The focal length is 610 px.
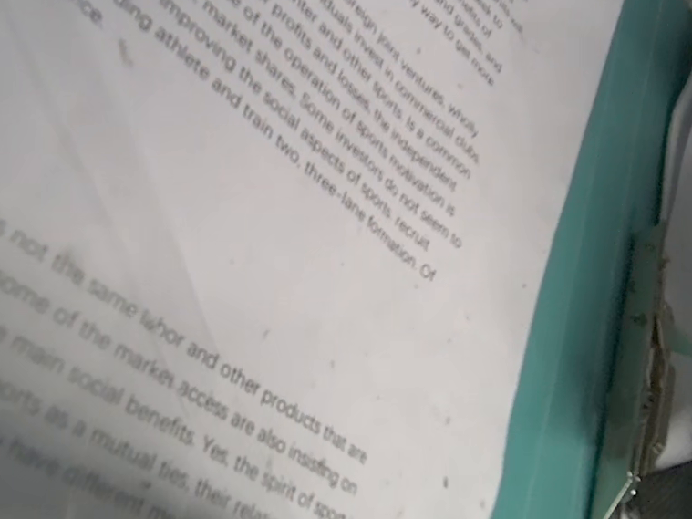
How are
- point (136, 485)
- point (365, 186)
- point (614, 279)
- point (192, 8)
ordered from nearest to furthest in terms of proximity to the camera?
point (136, 485), point (192, 8), point (365, 186), point (614, 279)

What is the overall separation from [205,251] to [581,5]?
0.160 m

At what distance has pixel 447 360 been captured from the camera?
0.143 m

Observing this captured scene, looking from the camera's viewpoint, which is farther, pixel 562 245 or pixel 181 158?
pixel 562 245

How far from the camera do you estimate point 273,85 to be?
122 millimetres

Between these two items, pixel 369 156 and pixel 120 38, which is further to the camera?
pixel 369 156

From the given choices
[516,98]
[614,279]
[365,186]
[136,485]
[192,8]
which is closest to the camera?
[136,485]

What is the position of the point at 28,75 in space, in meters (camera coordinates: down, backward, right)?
(-0.026, -0.089, -0.048)

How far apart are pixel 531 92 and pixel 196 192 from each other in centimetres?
11.3

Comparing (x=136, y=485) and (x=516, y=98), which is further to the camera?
(x=516, y=98)

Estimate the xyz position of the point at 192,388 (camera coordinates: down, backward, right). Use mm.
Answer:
(20, -99, -26)

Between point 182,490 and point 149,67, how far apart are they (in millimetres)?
67

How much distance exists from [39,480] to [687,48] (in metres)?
0.272

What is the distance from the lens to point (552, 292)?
0.176 meters

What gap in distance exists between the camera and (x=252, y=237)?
0.112 metres

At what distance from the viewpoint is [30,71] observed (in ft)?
0.294

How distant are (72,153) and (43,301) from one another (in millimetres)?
22

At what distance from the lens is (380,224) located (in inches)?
5.34

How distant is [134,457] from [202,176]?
47mm

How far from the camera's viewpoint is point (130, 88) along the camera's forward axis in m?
0.101

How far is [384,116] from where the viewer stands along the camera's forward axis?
142 millimetres

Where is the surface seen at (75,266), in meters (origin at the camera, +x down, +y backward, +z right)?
(0.001, -0.089, -0.042)

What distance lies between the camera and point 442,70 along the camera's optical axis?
6.26 inches
